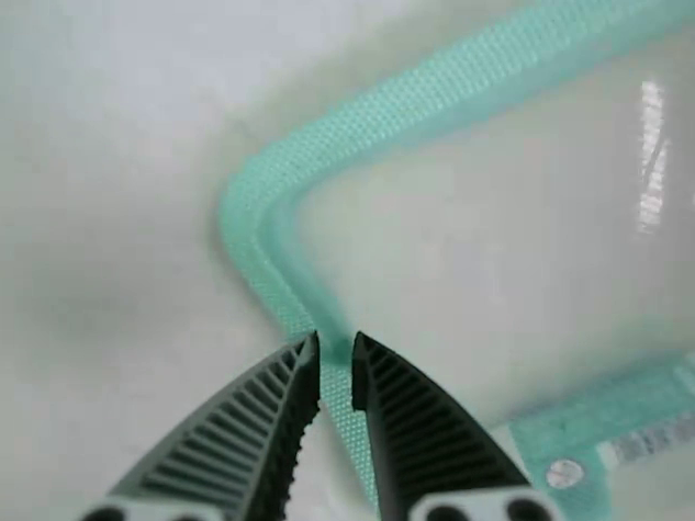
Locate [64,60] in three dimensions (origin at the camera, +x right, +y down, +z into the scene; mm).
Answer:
(-68, -48, 120)

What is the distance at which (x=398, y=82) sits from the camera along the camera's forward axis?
11.7 cm

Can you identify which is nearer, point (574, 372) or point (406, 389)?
point (406, 389)

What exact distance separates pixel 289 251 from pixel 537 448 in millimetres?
96

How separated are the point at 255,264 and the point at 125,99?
0.172 ft

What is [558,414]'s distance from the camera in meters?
0.15

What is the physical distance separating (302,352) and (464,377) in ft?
0.18

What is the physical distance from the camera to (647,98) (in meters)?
0.12

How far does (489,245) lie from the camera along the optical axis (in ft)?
0.44

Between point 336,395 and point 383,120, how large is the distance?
0.08 m

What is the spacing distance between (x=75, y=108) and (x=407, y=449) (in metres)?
0.11

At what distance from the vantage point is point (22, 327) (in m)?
0.15

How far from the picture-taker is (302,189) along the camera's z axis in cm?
12.9

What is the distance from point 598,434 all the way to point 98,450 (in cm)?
15.7

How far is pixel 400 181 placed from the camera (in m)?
0.13

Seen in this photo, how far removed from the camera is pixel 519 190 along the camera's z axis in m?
0.13

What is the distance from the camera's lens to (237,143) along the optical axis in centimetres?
12.6

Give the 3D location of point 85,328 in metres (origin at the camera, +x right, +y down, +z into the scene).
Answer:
(-0.078, 0.020, 0.147)

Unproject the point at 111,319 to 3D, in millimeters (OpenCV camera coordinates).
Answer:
(-69, 17, 146)
